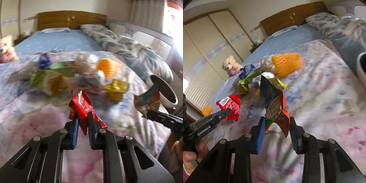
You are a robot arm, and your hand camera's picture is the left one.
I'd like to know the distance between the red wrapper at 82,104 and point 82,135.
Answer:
I'd say 68 millimeters.
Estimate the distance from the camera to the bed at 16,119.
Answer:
Looks like 130 millimeters.
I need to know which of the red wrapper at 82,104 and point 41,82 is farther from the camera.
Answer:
Probably point 41,82.
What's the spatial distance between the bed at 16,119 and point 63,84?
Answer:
Roughly 140 millimeters.
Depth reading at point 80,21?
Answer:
Close to 1655 millimeters.
